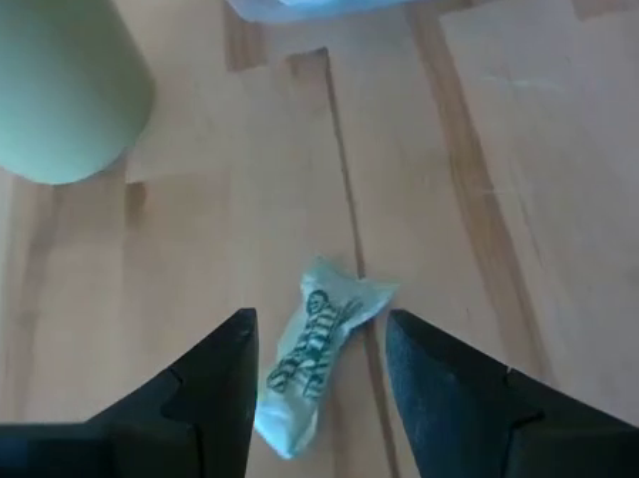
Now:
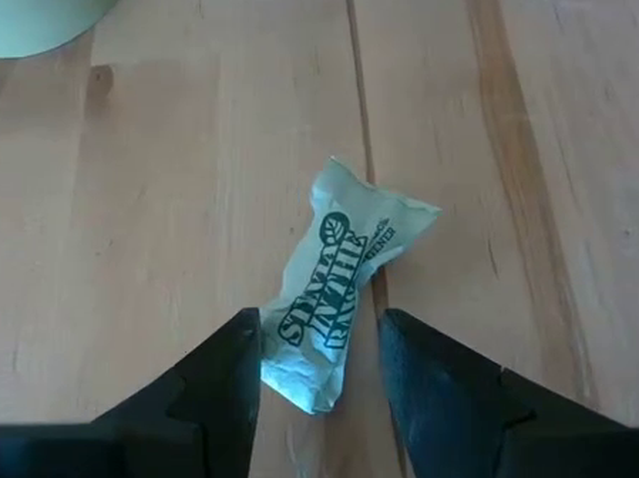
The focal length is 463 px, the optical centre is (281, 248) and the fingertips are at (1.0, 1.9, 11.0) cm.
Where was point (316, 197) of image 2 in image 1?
[305, 281]
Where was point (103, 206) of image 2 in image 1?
[144, 302]
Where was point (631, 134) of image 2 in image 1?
[588, 196]
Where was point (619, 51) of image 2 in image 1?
[572, 121]
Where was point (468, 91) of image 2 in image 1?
[439, 169]
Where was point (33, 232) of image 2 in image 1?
[91, 328]
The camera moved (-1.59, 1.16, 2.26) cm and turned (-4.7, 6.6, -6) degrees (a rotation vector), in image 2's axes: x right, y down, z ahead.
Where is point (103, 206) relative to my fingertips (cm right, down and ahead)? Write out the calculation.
Same point in image 1: (144, 302)
Lens distortion: small
Without the rotation = (144, 302) rotated by (4.7, -6.6, 6) degrees = (81, 247)
Parallax in y = 247 - 206 = 41 px
Pixels from centre = 247 - 248 = -1 px
Depth = (focal length × move down - pixels from centre × move ahead) / parallax = (463 × 1.16 - (-1) × 2.26) / 41 = (537.08 - (-2.26)) / 41 = 539.34 / 41 = 13.2 cm
Right of the camera = (x - centre x) × depth / focal length = (103 - 281) × 13.2 / 463 = -5.1 cm
Down from the camera = (y - centre y) × depth / focal length = (206 - 248) × 13.2 / 463 = -1.2 cm
From the fingertips = (right, down, depth) - fingertips = (-5.1, -1.2, 13.2) - (1.0, 1.9, 11.0) = (-6.1, -3.1, 2.2) cm
If I closed now, would that point be between the fingertips? no
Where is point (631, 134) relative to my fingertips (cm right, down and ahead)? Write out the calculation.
Same point in image 1: (588, 196)
Lens distortion: small
Without the rotation = (588, 196) rotated by (4.7, -6.6, 6) degrees = (524, 190)
Parallax in x = 524 - 631 = -107 px
Pixels from centre = 524 - 281 = 243 px
Depth = (focal length × move right - pixels from centre × move ahead) / parallax = (463 × (-1.59) - 243 × 2.26) / (-107) = (-736.17 - 549.18) / (-107) = -1285.35 / (-107) = 12.0 cm
Right of the camera = (x - centre x) × depth / focal length = (631 - 281) × 12.0 / 463 = 9.1 cm
Down from the camera = (y - centre y) × depth / focal length = (134 - 248) × 12.0 / 463 = -3.0 cm
From the fingertips = (right, down, depth) - fingertips = (9.1, -3.0, 12.0) - (1.0, 1.9, 11.0) = (8.1, -4.9, 1.0) cm
If I closed now, would that point be between the fingertips? no
